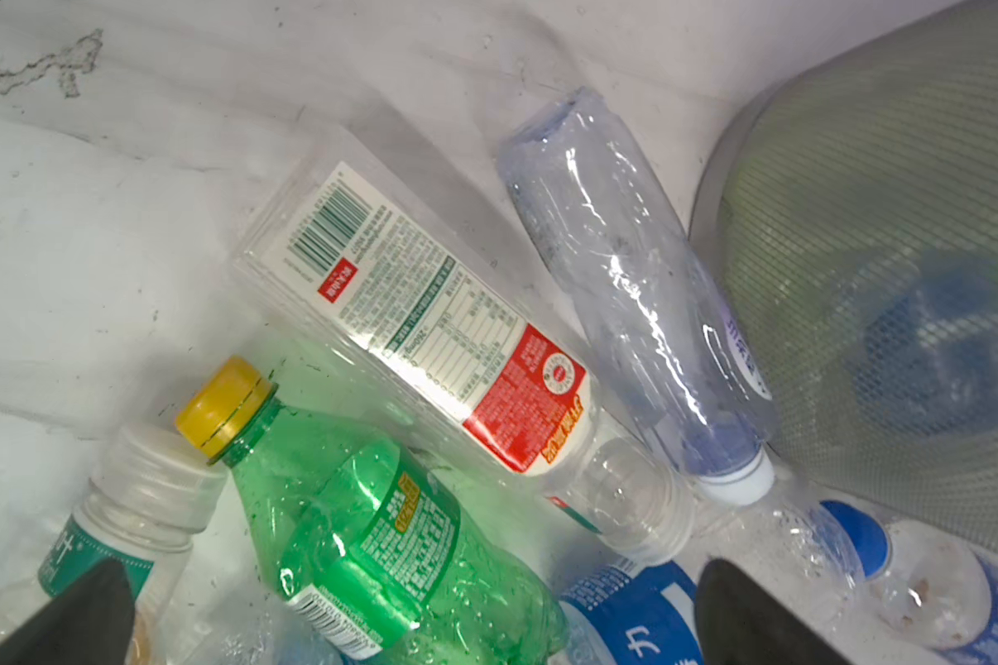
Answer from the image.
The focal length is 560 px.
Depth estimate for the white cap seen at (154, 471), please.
17.5 centimetres.
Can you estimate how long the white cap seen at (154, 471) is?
3.8 centimetres.
